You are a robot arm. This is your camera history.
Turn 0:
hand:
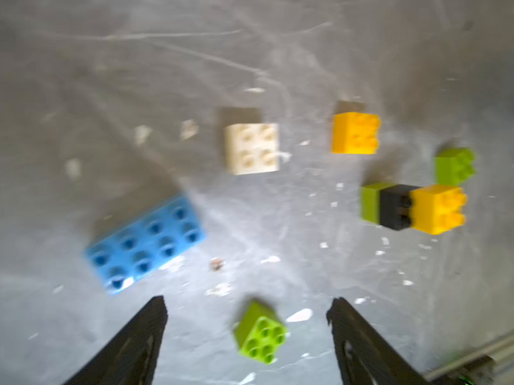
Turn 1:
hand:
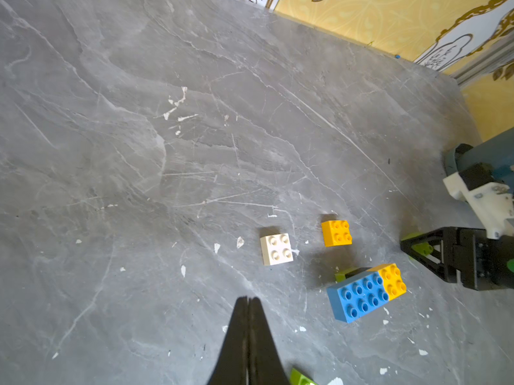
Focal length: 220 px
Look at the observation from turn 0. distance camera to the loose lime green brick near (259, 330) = 6.7 inches.
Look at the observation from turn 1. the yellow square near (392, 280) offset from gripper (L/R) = Right by 6.9 inches.
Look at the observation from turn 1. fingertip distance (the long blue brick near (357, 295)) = 7.5 inches.
